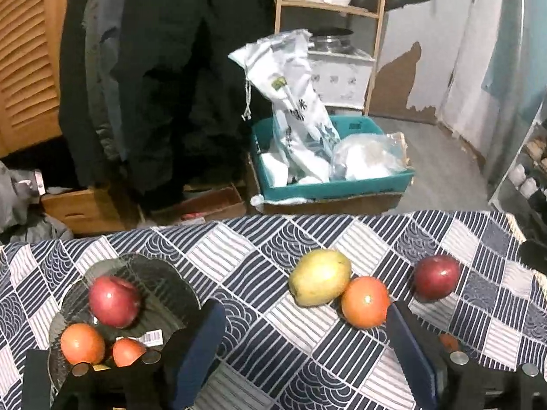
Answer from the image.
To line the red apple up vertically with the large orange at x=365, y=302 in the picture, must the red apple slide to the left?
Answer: No
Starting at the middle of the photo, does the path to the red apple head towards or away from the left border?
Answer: Towards
